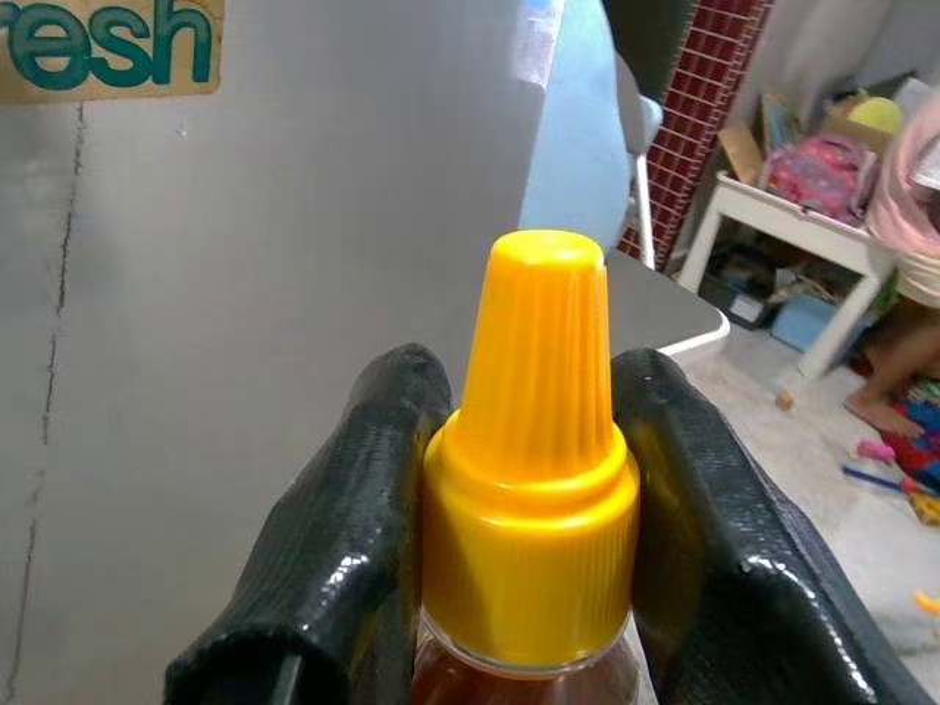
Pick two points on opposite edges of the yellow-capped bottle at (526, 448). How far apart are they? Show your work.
Real span ≈ 2.5 cm
Opposite edges: (428, 447), (628, 450)
Span in the image = √((628 − 428)² + (450 − 447)²) = 200 px
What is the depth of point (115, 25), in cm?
21.3
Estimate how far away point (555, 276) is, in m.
0.064
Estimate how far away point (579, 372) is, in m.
0.065
